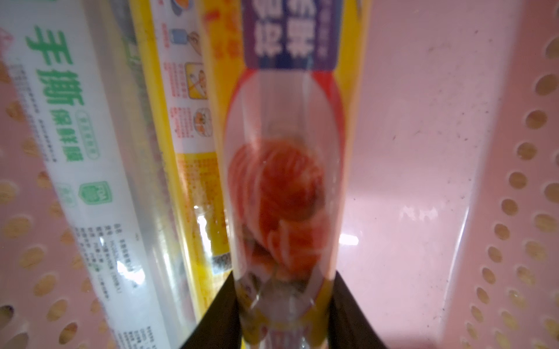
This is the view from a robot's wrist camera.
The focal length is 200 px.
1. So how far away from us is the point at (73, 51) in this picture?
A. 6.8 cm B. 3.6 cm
A
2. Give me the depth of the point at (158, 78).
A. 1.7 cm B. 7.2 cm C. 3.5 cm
B
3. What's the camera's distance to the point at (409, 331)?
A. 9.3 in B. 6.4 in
B
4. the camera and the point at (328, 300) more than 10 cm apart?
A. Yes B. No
B
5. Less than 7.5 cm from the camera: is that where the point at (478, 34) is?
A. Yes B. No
B
